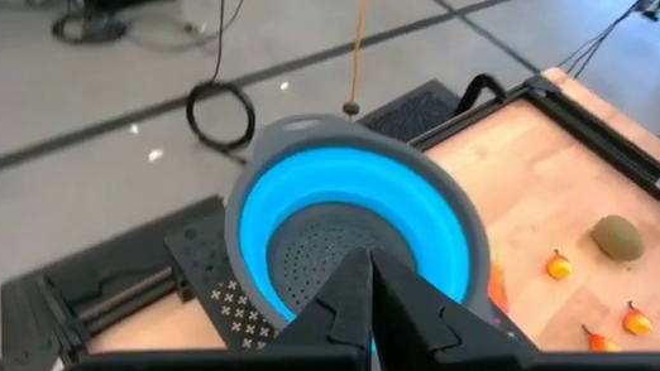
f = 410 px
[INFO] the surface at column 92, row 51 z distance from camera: 1.95 meters
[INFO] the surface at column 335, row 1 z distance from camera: 2.65 meters
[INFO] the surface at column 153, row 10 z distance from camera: 2.24 meters
